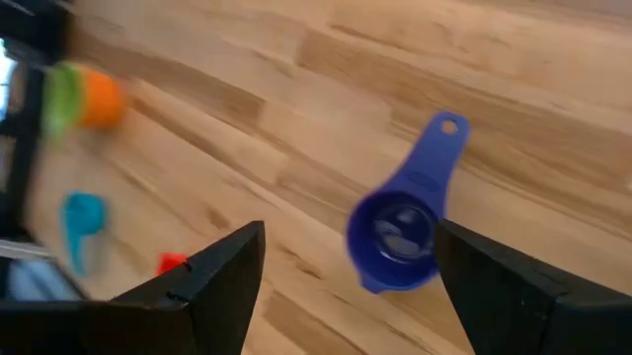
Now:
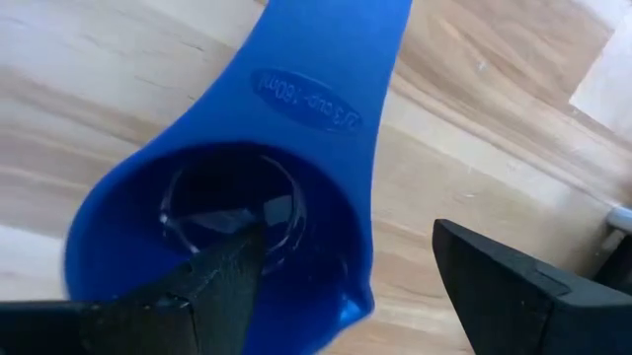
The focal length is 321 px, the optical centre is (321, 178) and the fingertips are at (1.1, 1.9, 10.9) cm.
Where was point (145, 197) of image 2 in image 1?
[370, 216]
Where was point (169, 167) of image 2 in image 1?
[377, 205]
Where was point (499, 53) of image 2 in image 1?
[555, 161]
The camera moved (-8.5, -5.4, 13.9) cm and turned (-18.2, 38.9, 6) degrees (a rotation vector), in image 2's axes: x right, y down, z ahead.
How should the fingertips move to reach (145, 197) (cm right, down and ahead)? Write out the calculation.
Match in image 1: (370, 216)
Lens distortion: small
Without the rotation = (370, 216) rotated by (18.2, -38.9, -6) degrees = (129, 114)
Parallax in y = 114 - 197 = -83 px
Pixels from centre = 114 - 178 = -64 px
Depth = (focal length * move down - pixels from centre * move ahead) / parallax = (321 * (-5.4) - (-64) * 13.9) / (-83) = (-1733.4 - (-889.6)) / (-83) = -843.8 / (-83) = 10.2 cm
Right of the camera = (x - centre x) * depth / focal length = (145 - 321) * 10.2 / 321 = -5.6 cm
Down from the camera = (y - centre y) * depth / focal length = (197 - 178) * 10.2 / 321 = 0.6 cm
Offset = (right, down, depth) - fingertips = (-5.6, 0.6, 10.2) - (1.1, 1.9, 10.9) = (-6.7, -1.3, -0.7) cm
Between the fingers? no
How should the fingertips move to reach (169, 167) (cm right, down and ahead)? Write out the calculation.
Match in image 1: (377, 205)
Lens distortion: small
Without the rotation = (377, 205) rotated by (18.2, -38.9, -6) degrees = (136, 100)
Parallax in y = 100 - 167 = -67 px
Pixels from centre = 100 - 178 = -78 px
Depth = (focal length * move down - pixels from centre * move ahead) / parallax = (321 * (-5.4) - (-78) * 13.9) / (-67) = (-1733.4 - (-1084.2)) / (-67) = -649.2 / (-67) = 9.7 cm
Right of the camera = (x - centre x) * depth / focal length = (169 - 321) * 9.7 / 321 = -4.6 cm
Down from the camera = (y - centre y) * depth / focal length = (167 - 178) * 9.7 / 321 = -0.3 cm
Offset = (right, down, depth) - fingertips = (-4.6, -0.3, 9.7) - (1.1, 1.9, 10.9) = (-5.7, -2.2, -1.2) cm
Between the fingers? no
